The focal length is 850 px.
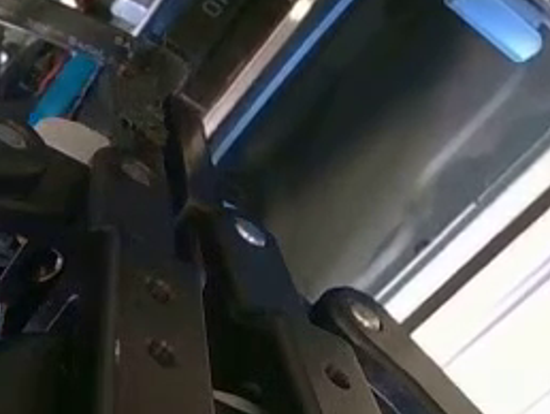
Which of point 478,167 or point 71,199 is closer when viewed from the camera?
point 71,199

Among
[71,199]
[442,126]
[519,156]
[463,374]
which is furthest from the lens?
[463,374]

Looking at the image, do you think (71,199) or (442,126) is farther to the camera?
(442,126)

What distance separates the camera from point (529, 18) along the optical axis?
145mm

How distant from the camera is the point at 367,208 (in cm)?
20.7

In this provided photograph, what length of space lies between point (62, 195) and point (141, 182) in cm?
1.3

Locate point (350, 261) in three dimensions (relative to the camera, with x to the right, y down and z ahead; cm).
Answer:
(1.6, 1.2, 19.9)

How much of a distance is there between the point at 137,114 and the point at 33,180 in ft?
0.12

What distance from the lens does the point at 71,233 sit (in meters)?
0.11

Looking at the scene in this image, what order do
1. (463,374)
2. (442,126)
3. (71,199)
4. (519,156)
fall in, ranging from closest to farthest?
(71,199)
(519,156)
(442,126)
(463,374)

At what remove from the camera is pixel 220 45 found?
0.15 meters

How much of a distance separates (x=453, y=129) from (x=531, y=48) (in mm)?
51

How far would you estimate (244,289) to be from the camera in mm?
110

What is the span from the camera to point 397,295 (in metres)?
0.17

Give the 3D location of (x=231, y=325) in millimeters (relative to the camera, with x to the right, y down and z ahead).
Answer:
(-6, 15, 108)

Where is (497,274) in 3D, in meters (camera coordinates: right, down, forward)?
(0.086, 0.026, 0.359)

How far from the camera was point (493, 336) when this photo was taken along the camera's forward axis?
370 mm

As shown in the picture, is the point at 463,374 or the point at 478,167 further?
the point at 463,374

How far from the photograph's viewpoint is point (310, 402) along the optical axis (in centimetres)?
8.9

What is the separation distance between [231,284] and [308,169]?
13.9cm

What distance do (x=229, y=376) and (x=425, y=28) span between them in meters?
0.16

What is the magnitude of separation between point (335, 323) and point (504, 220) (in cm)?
5.1

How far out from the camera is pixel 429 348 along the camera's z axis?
37.5 cm
